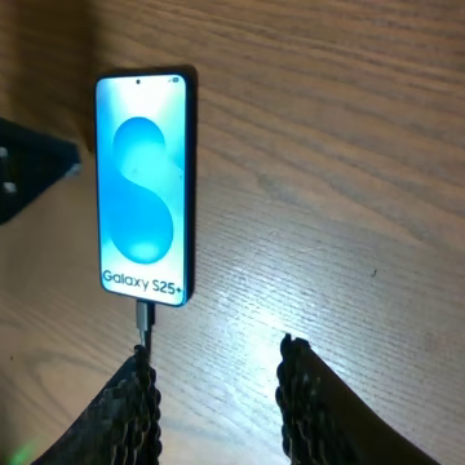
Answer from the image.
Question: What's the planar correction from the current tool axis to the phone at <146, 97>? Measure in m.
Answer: left: 0.039 metres, up: 0.037 metres

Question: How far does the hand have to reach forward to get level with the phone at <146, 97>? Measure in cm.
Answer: around 21.2 centimetres

